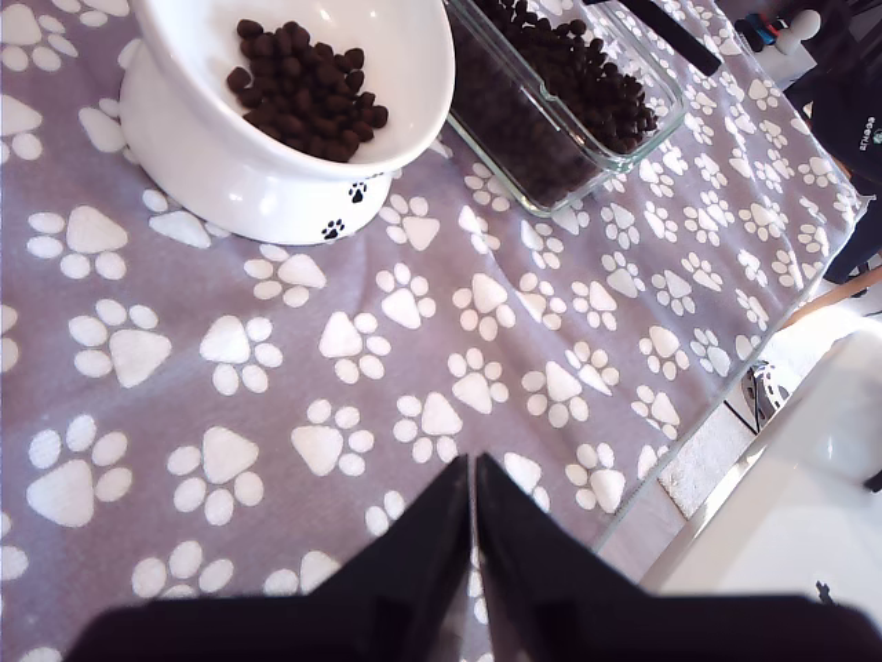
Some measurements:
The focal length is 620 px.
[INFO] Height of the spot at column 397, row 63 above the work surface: 1.9 inches
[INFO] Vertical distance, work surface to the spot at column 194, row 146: 1.2 inches
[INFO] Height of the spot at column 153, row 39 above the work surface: 2.6 inches
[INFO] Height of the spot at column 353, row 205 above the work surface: 0.7 inches
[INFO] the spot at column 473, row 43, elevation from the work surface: 2.0 inches
